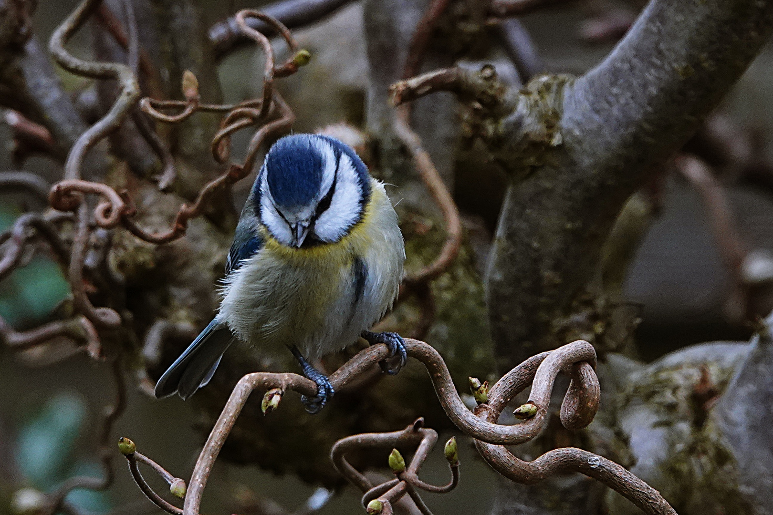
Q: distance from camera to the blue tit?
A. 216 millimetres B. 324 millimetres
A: B
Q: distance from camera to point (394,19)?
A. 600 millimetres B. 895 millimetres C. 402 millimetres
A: C
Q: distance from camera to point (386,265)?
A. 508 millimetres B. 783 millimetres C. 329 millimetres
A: C
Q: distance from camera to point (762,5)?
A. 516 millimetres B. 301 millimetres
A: B
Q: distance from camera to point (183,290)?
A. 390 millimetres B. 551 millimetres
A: A
